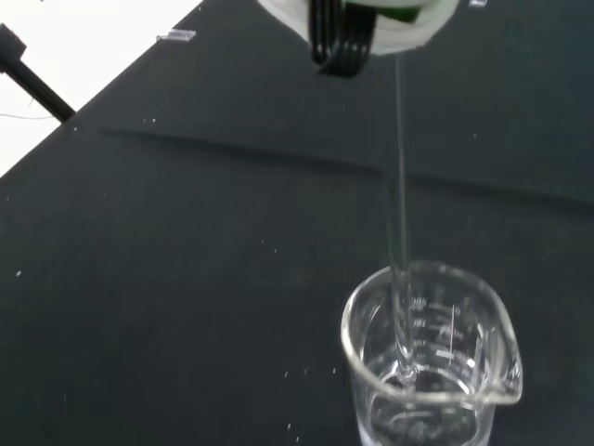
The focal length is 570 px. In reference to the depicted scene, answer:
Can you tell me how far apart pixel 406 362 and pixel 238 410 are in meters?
0.10

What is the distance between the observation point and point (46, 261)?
0.43 meters

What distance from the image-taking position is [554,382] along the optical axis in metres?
0.31

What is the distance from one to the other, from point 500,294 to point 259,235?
0.558 ft

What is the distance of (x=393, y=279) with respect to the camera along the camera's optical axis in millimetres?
256

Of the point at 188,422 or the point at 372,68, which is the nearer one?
the point at 188,422

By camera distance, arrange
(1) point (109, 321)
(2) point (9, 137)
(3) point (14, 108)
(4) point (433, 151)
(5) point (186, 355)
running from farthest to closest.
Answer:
(3) point (14, 108), (2) point (9, 137), (4) point (433, 151), (1) point (109, 321), (5) point (186, 355)

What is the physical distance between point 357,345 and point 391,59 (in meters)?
0.39

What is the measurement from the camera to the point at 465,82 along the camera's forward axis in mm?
518

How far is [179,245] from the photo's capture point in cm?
42.1

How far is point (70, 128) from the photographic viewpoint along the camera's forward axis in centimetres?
55.7

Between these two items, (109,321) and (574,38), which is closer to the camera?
(109,321)

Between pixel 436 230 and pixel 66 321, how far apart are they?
0.851 ft

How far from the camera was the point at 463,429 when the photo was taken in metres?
0.26

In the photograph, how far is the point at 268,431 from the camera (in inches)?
12.18

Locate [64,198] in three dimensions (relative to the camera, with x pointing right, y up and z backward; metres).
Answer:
(-0.197, 0.021, -0.480)

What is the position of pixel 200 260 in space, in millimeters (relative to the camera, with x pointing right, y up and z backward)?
(-71, -26, -407)

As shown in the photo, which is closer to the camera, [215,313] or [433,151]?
[215,313]

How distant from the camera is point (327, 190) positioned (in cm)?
44.2

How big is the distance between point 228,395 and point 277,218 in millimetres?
144

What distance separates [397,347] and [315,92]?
1.050 feet

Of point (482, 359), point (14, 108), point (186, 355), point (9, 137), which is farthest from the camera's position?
point (14, 108)

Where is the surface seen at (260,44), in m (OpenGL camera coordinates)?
(-0.043, 0.198, -0.627)
